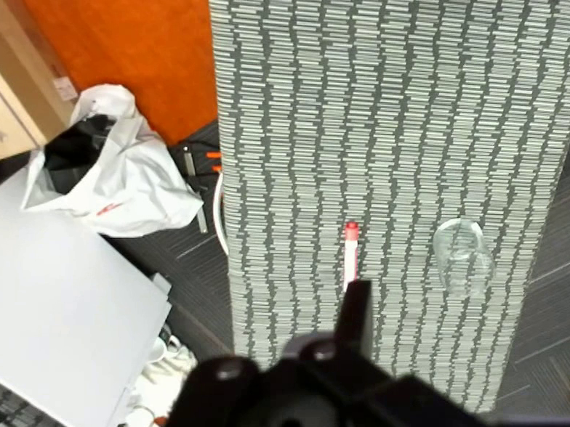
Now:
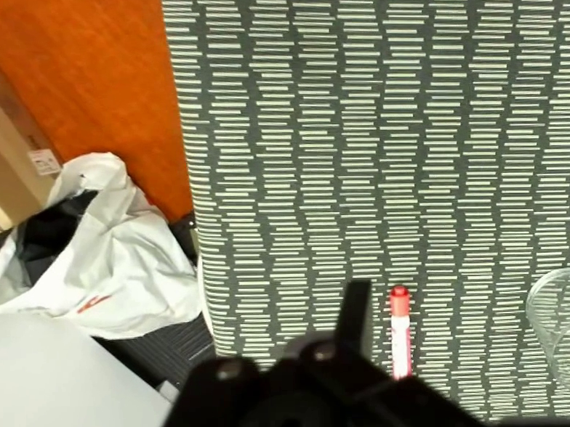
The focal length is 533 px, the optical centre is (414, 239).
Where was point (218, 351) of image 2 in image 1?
[229, 255]
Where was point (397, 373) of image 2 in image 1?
[346, 277]
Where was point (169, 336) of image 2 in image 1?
[161, 238]
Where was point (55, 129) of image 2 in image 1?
[71, 60]
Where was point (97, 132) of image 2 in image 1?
[108, 66]
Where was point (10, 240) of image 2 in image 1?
[41, 152]
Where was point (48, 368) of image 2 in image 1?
[68, 256]
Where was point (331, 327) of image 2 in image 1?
[305, 244]
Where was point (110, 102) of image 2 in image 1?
[121, 42]
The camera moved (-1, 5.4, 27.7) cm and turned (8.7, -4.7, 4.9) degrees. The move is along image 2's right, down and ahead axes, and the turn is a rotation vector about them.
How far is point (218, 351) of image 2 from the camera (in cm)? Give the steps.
Match in image 1: (229, 255)
Lens distortion: small
With the camera's turn undone = (229, 255) rotated by (-8.7, 4.7, -4.9) degrees = (279, 349)
Shift in x = 279 - 218 = 61 px
Pixels from centre = 279 - 414 = -135 px
Depth = (focal length × move right - pixels from centre × move ahead) / shift = (533 × (-1) - (-135) × 27.7) / 61 = (-533 - (-3739.5)) / 61 = 3206.5 / 61 = 52.6 cm
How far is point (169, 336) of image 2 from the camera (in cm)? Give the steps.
Match in image 1: (161, 238)
Lens distortion: small
With the camera's turn undone = (161, 238) rotated by (-8.7, 4.7, -4.9) degrees = (214, 338)
Shift in x = 214 - 169 = 45 px
Pixels from centre = 214 - 414 = -200 px
Depth = (focal length × move right - pixels from centre × move ahead) / shift = (533 × (-1) - (-200) × 27.7) / 45 = (-533 - (-5540)) / 45 = 5007 / 45 = 111.3 cm
